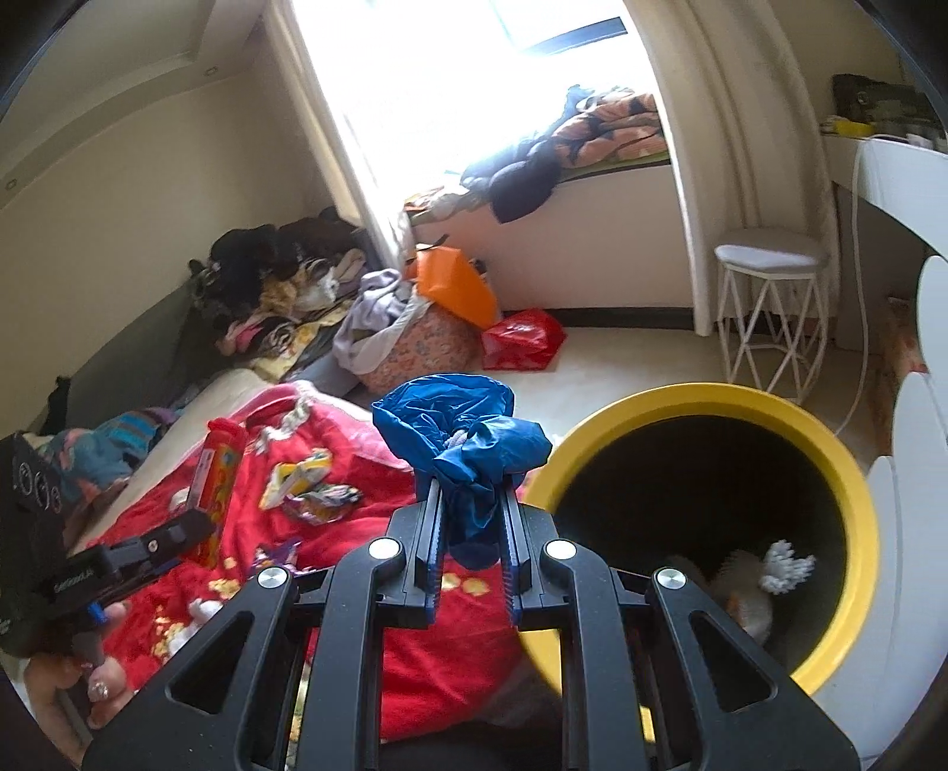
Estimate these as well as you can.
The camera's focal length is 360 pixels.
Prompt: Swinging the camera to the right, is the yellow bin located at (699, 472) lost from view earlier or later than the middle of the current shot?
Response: later

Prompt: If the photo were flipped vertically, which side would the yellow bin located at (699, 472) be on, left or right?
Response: right

